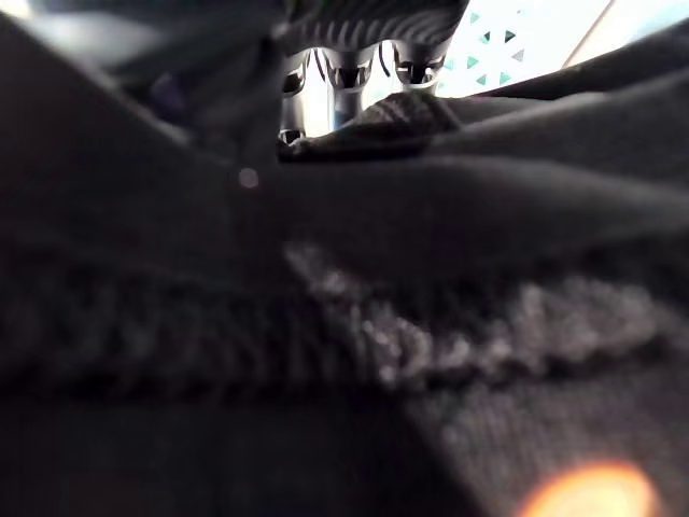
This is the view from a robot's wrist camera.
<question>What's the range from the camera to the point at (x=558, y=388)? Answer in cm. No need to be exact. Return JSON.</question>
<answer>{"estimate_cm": 4}</answer>
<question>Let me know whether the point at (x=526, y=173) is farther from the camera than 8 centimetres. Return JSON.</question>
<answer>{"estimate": false}</answer>
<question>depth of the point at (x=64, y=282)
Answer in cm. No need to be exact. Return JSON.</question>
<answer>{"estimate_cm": 3}</answer>
